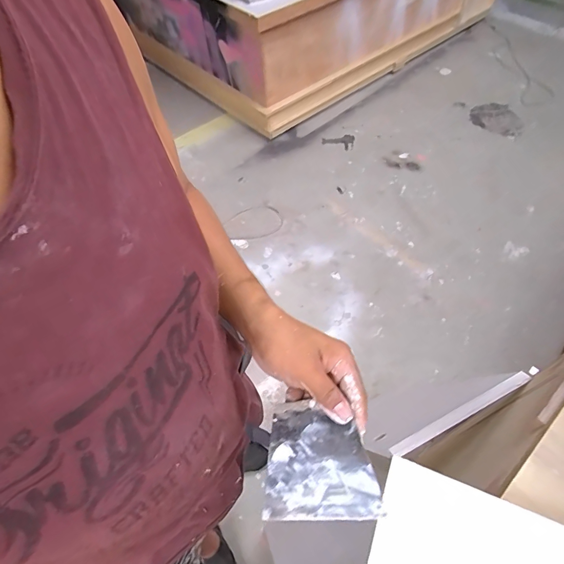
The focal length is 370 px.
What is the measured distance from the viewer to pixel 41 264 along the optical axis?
17.7cm

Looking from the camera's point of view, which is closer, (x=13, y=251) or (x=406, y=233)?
(x=13, y=251)

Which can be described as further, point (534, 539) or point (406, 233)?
point (406, 233)

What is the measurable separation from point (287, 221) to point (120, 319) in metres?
1.699

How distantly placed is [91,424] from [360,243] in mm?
1753

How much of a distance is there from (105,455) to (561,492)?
41.8 centimetres

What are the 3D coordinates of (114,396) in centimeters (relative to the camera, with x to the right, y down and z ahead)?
(-10.5, 7.1, 22.8)

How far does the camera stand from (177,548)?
0.494 meters

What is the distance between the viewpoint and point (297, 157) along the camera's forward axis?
7.091ft

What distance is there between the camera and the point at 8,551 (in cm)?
19.5

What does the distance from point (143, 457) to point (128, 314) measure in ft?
0.343

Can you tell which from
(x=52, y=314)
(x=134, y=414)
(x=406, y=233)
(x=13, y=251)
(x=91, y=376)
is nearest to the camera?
(x=13, y=251)

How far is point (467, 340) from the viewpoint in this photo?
4.934ft

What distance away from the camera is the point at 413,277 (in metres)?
1.674

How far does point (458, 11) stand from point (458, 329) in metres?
1.920

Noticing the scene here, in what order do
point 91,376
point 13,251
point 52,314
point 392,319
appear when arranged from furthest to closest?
point 392,319, point 91,376, point 52,314, point 13,251

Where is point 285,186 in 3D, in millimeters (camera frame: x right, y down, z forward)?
(18, -528, 2027)

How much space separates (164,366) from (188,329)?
1.46 inches

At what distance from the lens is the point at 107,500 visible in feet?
0.773

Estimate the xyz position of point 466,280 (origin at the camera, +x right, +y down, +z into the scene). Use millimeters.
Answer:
(837, -8, 1654)

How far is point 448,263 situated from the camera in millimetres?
1664

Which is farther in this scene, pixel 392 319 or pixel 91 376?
pixel 392 319

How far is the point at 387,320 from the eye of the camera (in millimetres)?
1598
